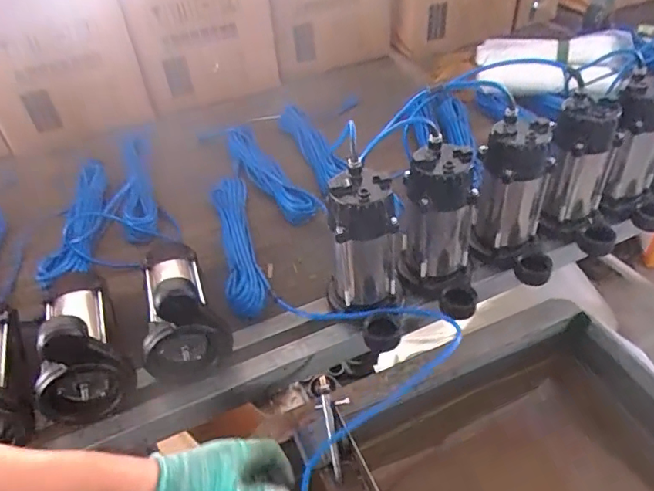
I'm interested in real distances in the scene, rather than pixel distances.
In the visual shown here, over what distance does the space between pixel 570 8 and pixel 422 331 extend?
1257 millimetres

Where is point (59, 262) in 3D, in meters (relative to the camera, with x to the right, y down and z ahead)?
(-0.471, 0.031, 0.886)

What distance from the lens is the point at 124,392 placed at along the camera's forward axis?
69.4 centimetres

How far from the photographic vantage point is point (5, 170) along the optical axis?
1.195 metres

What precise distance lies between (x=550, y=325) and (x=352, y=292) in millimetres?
307

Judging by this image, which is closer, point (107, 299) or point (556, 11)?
point (107, 299)

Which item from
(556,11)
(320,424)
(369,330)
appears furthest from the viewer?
(556,11)

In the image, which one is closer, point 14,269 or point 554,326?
point 554,326

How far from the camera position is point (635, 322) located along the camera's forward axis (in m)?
1.528

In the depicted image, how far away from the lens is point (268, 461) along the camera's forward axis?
0.522 m

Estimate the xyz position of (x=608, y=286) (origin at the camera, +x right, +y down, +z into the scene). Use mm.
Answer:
(900, 132, 1609)

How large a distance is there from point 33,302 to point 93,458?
532 mm

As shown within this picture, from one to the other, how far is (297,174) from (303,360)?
684 millimetres

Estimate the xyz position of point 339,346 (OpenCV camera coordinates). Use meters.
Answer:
(0.019, 0.150, 0.750)

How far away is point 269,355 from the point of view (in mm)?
761

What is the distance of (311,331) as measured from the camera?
78.5cm

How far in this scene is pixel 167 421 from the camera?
2.319 feet

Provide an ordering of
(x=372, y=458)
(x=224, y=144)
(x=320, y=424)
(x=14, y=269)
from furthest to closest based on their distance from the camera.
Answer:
(x=224, y=144) > (x=14, y=269) > (x=372, y=458) > (x=320, y=424)

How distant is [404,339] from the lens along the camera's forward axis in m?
0.731

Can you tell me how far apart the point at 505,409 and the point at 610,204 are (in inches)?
15.54

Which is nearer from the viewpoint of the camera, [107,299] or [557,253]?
[107,299]

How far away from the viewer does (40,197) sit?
1.194m

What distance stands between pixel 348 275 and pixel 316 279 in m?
0.159
